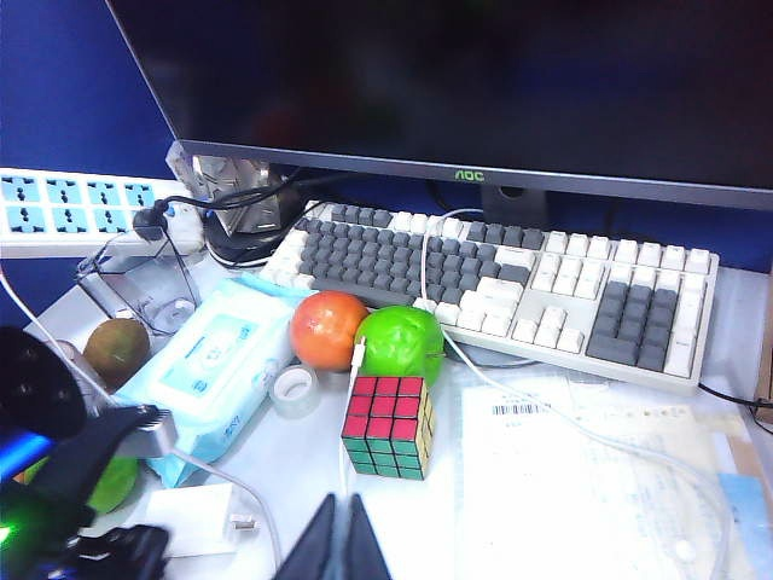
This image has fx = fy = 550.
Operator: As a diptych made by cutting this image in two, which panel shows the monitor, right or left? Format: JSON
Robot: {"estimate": "right"}
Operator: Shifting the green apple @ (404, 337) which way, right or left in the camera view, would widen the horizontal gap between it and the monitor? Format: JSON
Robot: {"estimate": "left"}
